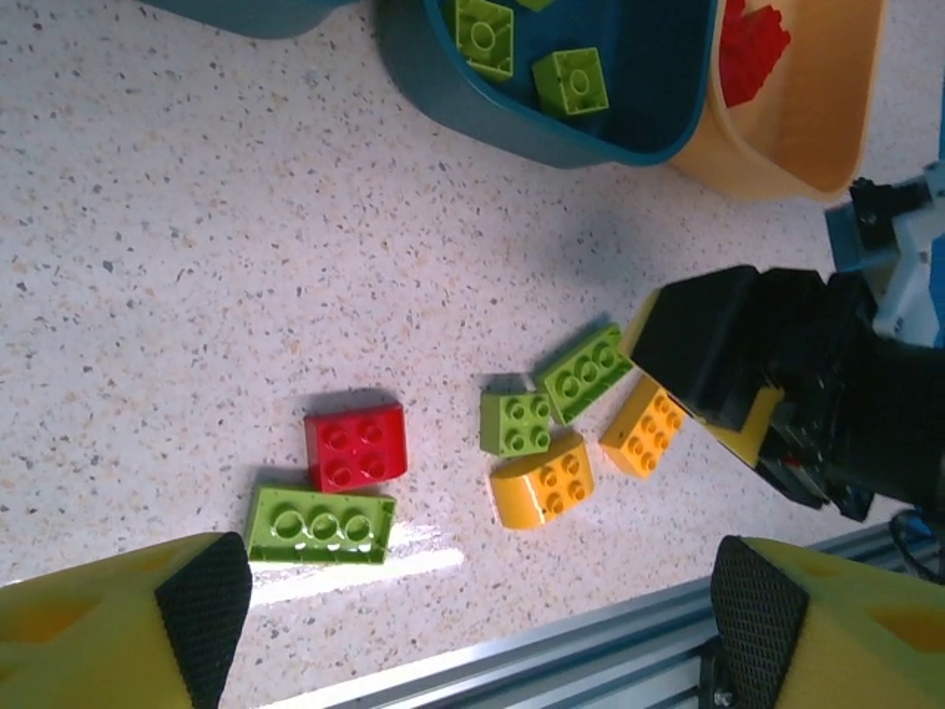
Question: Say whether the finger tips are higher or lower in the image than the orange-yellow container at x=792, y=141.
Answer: lower

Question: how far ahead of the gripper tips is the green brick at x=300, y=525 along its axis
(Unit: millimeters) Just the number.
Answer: 119

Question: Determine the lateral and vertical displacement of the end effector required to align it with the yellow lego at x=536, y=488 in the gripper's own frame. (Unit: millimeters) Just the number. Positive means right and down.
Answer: (30, 130)

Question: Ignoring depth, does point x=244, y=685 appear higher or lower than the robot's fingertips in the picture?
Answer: lower

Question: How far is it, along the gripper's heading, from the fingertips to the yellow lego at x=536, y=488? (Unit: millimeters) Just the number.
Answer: 174

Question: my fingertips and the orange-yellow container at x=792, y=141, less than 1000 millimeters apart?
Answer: yes

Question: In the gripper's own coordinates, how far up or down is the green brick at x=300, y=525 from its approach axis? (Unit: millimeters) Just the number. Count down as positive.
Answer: 106

